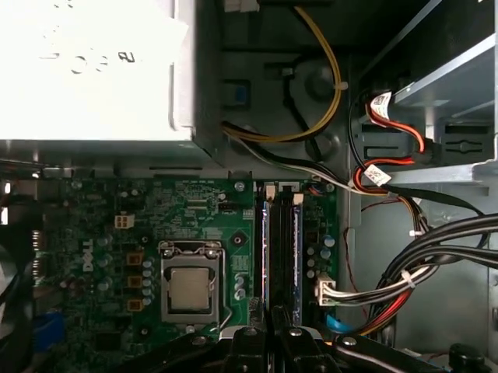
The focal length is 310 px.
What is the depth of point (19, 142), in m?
0.11
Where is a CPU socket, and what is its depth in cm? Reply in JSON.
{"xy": [192, 264], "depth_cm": 24.4}
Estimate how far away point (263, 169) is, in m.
0.26
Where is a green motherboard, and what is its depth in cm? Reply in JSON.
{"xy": [152, 258], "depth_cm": 24.7}
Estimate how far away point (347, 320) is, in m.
0.26
